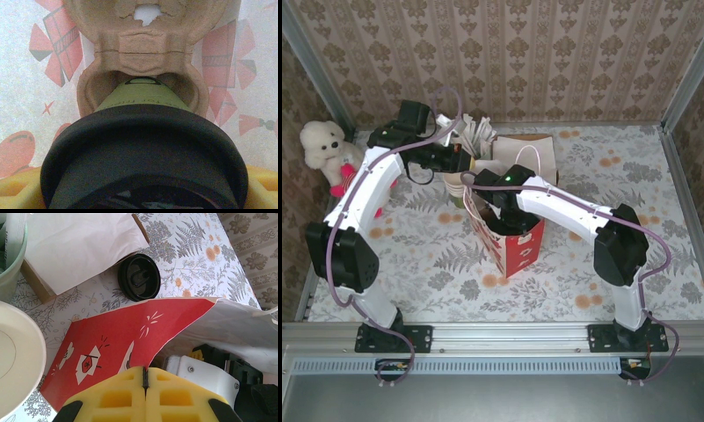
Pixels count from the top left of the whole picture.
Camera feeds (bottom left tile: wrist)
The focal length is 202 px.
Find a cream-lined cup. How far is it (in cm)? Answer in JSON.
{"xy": [0, 355], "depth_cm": 22.4}
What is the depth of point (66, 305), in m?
0.325
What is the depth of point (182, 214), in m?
0.542
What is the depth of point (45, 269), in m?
0.272
